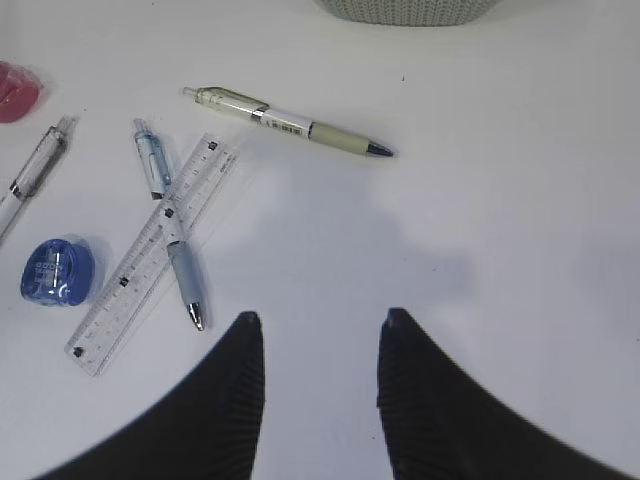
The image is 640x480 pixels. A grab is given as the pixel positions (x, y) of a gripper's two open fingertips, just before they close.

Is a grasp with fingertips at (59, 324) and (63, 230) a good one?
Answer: Yes

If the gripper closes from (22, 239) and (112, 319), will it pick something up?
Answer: Yes

